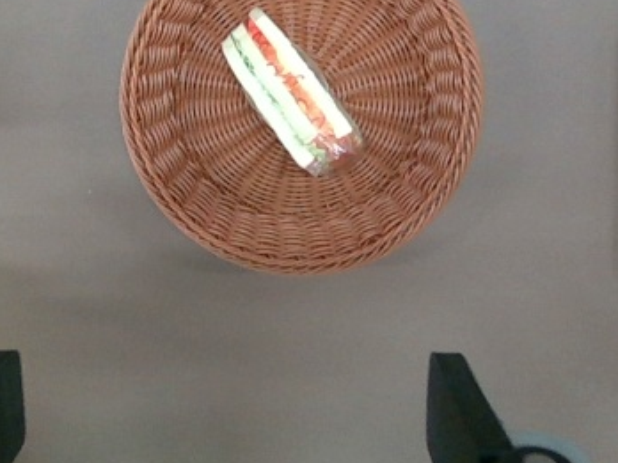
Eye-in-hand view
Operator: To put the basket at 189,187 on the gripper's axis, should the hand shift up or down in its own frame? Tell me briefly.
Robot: You'd move down.
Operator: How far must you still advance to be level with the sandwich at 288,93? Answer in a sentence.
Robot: Projected onto the approach axis, the distance from the fingertips to the sandwich at 288,93 comes to 363 millimeters.
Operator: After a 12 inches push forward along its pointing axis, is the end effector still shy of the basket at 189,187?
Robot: yes
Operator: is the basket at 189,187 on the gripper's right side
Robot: no
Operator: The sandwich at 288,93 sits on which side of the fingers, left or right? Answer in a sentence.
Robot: The lateral correction needed for the sandwich at 288,93 is to the right.
